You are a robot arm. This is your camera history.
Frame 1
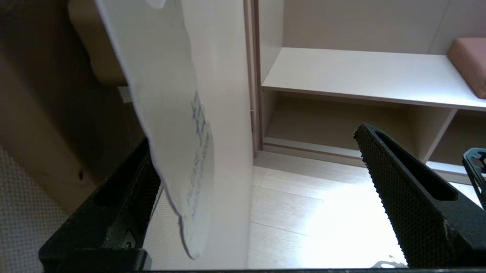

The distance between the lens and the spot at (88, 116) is 9.6 centimetres.
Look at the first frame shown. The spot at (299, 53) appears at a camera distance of 137.0 centimetres.
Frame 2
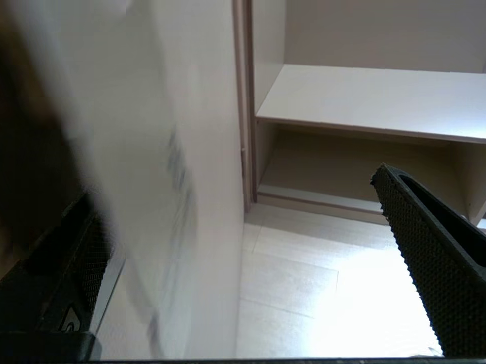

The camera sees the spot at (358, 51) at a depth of 134.5 centimetres.
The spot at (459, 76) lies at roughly 129.0 centimetres from the camera.
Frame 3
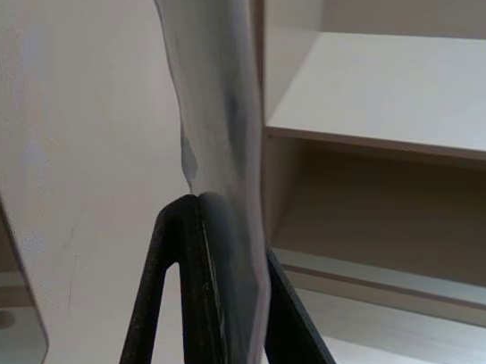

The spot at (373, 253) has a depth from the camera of 131.4 centimetres.
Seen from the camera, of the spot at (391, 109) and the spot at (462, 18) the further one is the spot at (462, 18).
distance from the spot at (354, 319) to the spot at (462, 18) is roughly 69.9 centimetres
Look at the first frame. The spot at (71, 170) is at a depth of 9.2 centimetres.
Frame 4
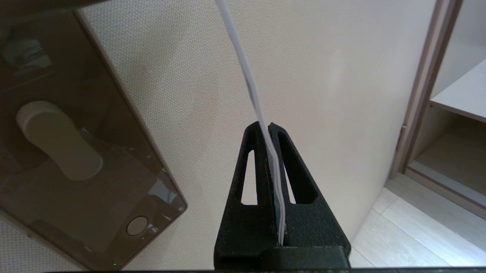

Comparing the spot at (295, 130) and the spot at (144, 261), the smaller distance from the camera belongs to the spot at (144, 261).
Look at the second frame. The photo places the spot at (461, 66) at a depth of 129.7 centimetres.
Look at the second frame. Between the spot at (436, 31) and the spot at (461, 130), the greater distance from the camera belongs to the spot at (436, 31).
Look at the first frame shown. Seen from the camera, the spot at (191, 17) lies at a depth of 35.7 centimetres.
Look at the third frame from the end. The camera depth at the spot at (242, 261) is 112.4 centimetres.
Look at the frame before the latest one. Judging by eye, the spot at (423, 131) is 110.4 centimetres from the camera.
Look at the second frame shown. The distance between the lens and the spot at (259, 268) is 111.8 centimetres.
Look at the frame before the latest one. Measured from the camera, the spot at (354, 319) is 123.7 centimetres away.
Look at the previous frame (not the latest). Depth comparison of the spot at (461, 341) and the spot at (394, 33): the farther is the spot at (394, 33).
